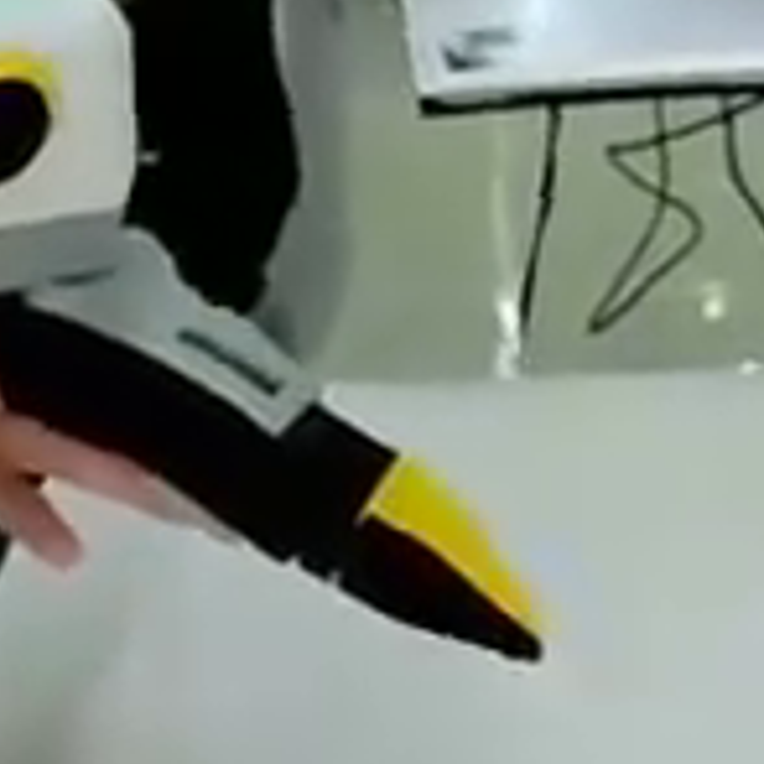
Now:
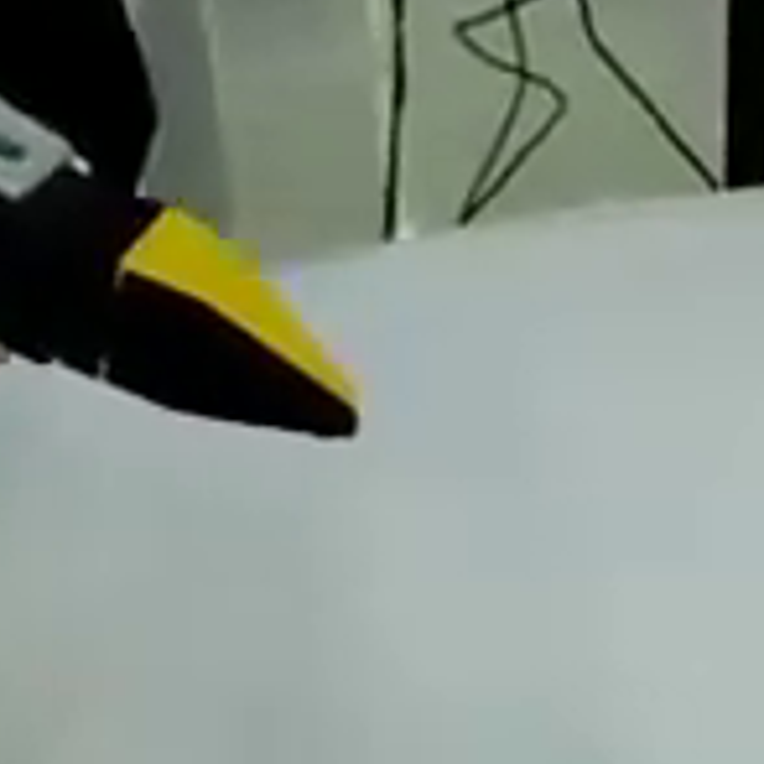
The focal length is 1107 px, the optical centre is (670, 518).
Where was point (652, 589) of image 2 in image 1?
out of view
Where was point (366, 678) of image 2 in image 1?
out of view
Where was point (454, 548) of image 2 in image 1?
[603, 693]
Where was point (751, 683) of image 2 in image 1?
out of view
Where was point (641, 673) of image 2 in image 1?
out of view
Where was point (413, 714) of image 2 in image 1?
out of view
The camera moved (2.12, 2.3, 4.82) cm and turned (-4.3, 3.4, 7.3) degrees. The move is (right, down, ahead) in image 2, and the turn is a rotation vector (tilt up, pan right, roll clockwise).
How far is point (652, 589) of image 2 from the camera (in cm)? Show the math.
In image 1: out of view, so can't triangulate
Depth by eye ≈ 26.4 cm
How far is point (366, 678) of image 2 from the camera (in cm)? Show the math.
In image 1: out of view, so can't triangulate
Depth by eye ≈ 24.2 cm
